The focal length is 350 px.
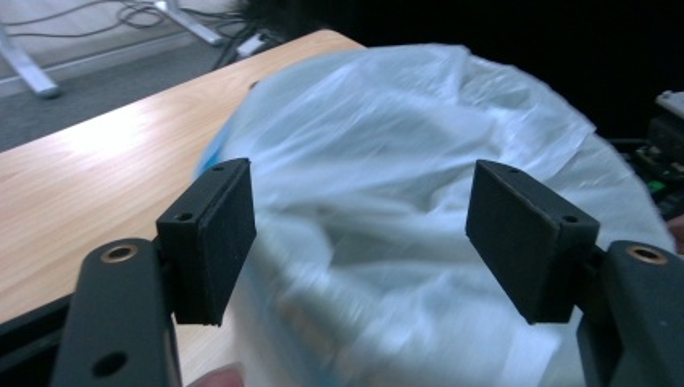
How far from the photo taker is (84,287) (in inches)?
2.47

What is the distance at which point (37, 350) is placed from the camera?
6.4 centimetres

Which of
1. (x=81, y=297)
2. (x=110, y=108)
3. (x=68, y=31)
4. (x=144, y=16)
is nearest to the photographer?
(x=81, y=297)

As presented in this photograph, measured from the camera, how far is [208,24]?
6.170 feet

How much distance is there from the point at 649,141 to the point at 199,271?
0.411 m

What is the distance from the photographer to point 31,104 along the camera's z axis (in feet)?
4.199

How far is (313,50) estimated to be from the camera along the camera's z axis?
0.629m

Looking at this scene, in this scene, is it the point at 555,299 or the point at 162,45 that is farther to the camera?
the point at 162,45

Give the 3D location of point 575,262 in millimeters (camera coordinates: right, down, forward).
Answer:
(50, 15, 74)

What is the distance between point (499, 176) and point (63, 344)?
9.9 centimetres

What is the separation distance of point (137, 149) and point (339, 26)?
133.3 centimetres

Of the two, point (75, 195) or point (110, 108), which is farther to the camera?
point (110, 108)

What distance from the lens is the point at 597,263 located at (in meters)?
0.074

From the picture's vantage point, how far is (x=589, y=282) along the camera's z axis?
7.1 centimetres

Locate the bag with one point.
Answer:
(387, 121)

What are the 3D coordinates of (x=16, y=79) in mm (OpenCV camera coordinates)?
(-1255, -440, 1344)

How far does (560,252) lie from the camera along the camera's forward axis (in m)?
0.074

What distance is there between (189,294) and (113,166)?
38.2cm
